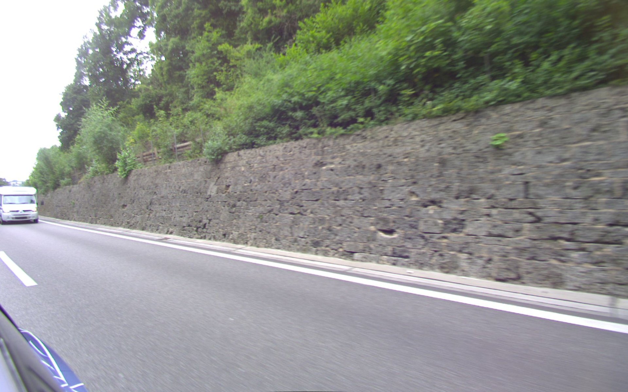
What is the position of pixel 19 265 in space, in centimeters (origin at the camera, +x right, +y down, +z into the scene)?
(-691, 163, 779)

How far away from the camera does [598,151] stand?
16.1ft

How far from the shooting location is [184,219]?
12.6 m

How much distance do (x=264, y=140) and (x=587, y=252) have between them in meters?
8.93

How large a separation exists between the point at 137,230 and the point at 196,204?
5.04m

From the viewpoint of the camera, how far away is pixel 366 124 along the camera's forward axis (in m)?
8.14

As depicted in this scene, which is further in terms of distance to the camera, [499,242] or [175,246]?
[175,246]

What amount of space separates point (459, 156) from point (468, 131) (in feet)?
1.68

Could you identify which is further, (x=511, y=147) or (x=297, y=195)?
(x=297, y=195)

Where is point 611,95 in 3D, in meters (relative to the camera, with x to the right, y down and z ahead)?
(4.60, -1.47, 4.96)

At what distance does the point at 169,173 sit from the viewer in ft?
47.4

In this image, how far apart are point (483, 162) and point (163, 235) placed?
11.9 meters

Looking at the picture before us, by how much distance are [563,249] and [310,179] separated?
548 centimetres

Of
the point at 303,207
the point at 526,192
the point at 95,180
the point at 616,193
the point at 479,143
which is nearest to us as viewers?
the point at 616,193

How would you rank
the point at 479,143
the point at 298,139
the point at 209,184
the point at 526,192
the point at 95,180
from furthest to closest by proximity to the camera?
the point at 95,180, the point at 209,184, the point at 298,139, the point at 479,143, the point at 526,192

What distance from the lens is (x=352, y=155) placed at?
793 centimetres

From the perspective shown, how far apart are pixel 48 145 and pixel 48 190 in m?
4.65

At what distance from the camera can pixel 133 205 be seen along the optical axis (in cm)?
1637

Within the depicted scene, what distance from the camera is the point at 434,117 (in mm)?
6801

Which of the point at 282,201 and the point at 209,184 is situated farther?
the point at 209,184

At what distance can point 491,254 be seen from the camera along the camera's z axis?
5.47m

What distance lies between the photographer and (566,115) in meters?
5.28

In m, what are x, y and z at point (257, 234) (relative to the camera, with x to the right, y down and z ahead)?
(-1.50, 1.12, 9.53)
